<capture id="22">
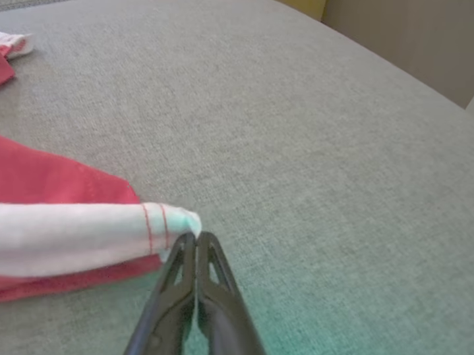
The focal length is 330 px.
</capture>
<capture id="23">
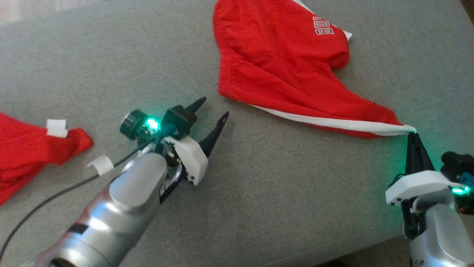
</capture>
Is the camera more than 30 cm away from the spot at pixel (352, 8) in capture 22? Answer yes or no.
yes
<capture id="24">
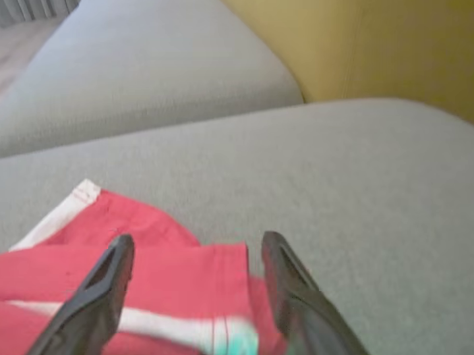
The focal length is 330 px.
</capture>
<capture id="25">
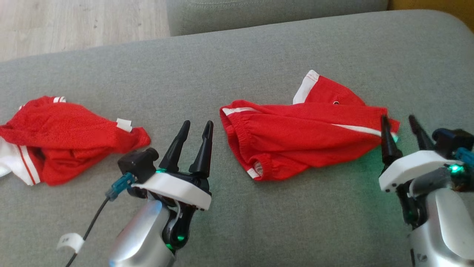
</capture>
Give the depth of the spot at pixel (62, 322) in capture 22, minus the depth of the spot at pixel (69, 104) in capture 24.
-41.2 cm
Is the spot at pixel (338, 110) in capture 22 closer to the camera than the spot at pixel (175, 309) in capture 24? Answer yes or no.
no
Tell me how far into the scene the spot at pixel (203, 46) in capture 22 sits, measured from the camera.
roughly 24.1 cm
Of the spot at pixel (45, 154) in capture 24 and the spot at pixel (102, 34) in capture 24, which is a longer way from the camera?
the spot at pixel (102, 34) in capture 24
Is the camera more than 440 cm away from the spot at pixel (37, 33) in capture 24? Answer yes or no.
no
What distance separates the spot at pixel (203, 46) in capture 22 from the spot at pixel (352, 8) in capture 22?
roughly 45.9 cm
